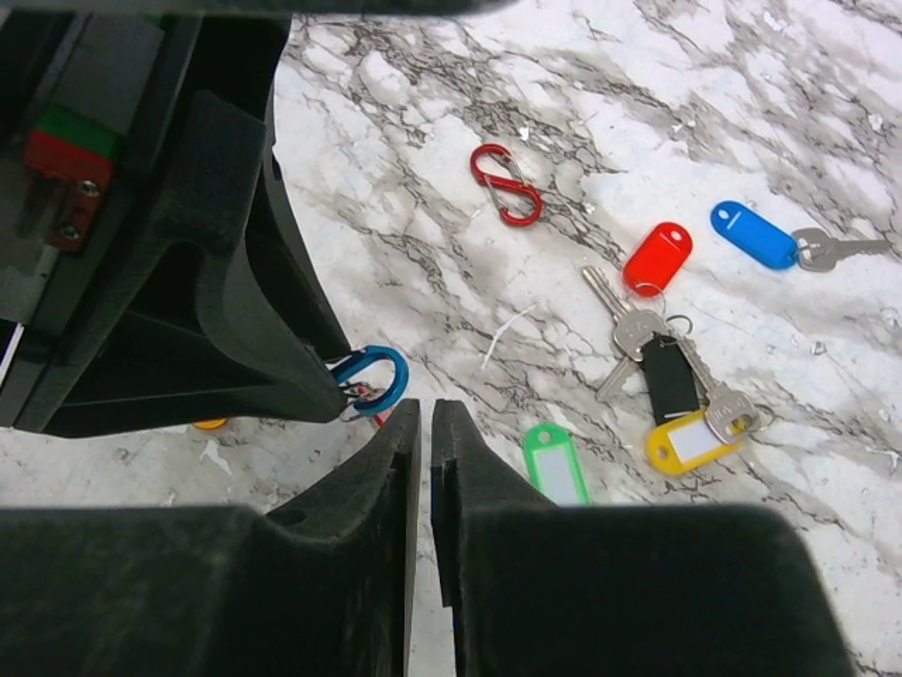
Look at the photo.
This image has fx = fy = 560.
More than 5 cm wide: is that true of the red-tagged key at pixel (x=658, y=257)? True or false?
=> False.
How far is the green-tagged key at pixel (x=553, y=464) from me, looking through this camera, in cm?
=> 24.3 cm.
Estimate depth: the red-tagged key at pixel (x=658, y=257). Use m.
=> 0.275 m.
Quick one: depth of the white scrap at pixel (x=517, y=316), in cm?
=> 26.6 cm.
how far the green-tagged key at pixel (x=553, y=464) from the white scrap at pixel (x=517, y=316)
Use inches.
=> 2.8 in.
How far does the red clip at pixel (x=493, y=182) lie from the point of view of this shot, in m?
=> 0.283 m.
